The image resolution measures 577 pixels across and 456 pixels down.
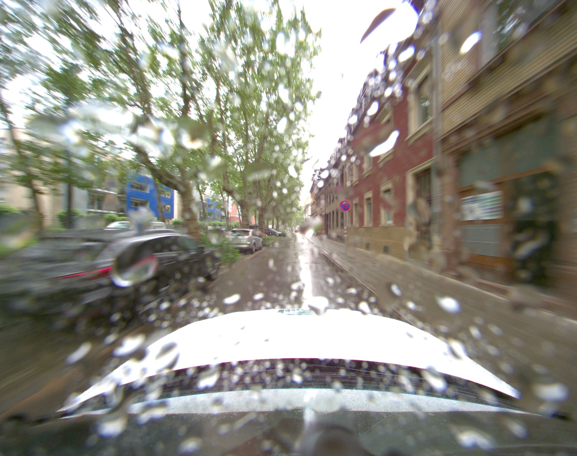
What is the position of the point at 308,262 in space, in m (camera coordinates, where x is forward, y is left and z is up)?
(9.18, -0.66, -1.51)

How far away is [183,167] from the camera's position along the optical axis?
760 centimetres

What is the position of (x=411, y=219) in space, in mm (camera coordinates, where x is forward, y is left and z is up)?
(8173, -4496, 269)

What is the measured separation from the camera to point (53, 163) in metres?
10.1

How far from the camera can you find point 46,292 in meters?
2.67

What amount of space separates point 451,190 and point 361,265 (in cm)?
381

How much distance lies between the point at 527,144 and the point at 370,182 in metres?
8.44

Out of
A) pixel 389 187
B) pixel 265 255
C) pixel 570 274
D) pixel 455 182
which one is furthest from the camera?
pixel 265 255

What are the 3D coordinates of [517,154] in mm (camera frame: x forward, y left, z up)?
(4345, -4516, 1440)

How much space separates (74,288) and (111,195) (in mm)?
38557

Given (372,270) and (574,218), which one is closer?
(574,218)

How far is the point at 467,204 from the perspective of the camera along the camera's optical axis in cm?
559

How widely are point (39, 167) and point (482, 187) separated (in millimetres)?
18359

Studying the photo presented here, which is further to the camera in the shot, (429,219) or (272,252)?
(272,252)

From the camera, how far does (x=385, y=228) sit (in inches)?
408

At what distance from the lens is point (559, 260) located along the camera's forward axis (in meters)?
3.47

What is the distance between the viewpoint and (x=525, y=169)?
4178mm

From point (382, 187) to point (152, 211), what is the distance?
41.2 meters

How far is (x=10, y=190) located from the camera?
80.8ft

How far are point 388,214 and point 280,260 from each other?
5.75 metres

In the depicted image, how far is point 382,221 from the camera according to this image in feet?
35.5

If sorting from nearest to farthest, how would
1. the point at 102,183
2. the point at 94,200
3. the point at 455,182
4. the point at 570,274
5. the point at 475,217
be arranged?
the point at 570,274 < the point at 475,217 < the point at 455,182 < the point at 102,183 < the point at 94,200
